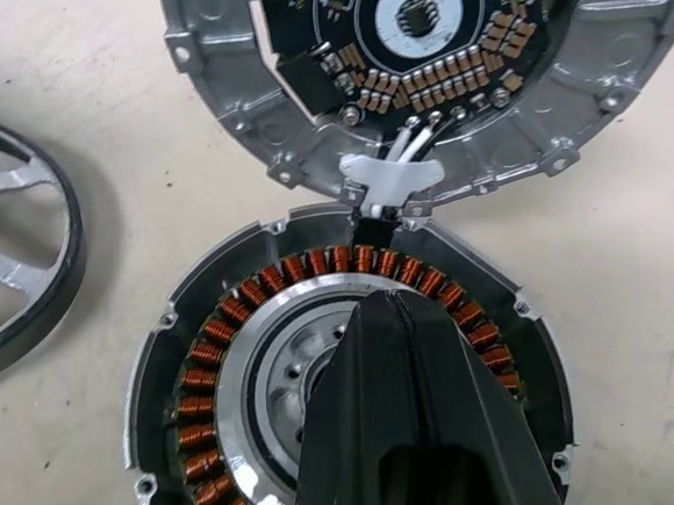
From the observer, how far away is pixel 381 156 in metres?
0.109

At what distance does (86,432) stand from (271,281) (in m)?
0.061

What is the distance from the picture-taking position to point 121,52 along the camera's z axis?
18.6cm

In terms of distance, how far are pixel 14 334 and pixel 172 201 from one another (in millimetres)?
60

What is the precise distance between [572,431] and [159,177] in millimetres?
141

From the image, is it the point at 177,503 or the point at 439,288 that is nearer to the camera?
the point at 177,503

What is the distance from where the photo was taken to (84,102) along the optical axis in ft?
0.564

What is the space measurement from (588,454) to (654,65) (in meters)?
0.095

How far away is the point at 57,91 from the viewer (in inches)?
6.87

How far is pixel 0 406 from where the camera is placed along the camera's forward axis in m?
0.118

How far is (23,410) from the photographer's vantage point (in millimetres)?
118

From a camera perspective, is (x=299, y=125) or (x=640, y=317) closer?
(x=299, y=125)

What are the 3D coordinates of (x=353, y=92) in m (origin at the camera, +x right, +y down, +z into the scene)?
(0.004, -0.035, 0.101)

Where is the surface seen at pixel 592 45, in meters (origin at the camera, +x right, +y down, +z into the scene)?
(0.049, -0.040, 0.088)

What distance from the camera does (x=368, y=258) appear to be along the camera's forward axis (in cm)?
12.2

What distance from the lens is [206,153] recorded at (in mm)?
162

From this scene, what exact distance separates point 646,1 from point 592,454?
10.6cm

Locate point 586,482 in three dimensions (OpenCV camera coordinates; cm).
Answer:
(6.4, 5.9, 11.7)

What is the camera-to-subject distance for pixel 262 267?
0.122 metres

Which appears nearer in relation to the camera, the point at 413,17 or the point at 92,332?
the point at 413,17

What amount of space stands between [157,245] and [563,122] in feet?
0.384
